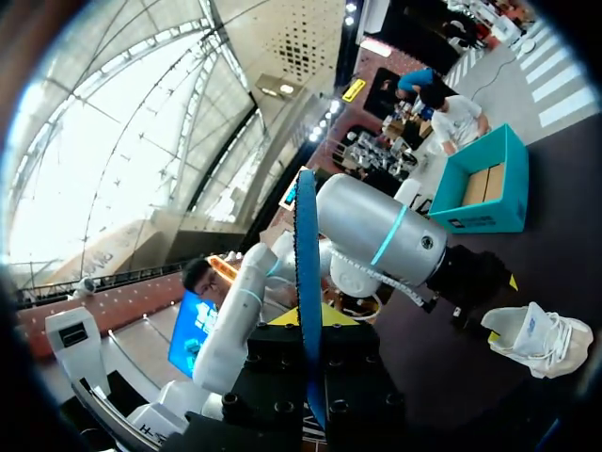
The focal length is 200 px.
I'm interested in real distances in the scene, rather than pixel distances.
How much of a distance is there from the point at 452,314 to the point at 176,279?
4530 millimetres

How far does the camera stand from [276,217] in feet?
24.612

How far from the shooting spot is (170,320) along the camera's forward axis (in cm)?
232.7

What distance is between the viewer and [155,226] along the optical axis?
147.80 inches

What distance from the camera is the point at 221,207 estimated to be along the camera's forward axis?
19.875 feet

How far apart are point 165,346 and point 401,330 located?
114.61 inches

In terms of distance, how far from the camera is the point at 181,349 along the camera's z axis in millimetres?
1180

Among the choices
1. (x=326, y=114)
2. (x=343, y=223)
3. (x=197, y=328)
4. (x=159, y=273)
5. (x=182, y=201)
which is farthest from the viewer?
(x=326, y=114)

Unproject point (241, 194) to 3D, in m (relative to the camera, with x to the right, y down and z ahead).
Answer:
(-2.571, -1.308, 6.560)

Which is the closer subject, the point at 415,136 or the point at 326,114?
the point at 415,136

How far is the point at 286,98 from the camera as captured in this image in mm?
5430

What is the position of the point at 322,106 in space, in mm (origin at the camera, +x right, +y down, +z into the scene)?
(269, -4364, 5960)

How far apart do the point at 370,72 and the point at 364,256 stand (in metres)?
7.097

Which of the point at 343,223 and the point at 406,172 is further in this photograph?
the point at 406,172

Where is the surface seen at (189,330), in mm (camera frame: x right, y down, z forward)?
(-965, 759, 1171)

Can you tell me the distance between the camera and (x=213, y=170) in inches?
199.88

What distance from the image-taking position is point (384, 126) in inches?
184.21

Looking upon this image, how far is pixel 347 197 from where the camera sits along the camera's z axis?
24.7cm

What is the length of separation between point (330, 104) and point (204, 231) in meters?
6.058

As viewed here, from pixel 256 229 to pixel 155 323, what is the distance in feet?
18.564

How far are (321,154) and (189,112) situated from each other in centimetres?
487.6

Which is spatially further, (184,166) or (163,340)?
(184,166)

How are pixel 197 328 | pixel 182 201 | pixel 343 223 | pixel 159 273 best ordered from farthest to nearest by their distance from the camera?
1. pixel 182 201
2. pixel 159 273
3. pixel 197 328
4. pixel 343 223
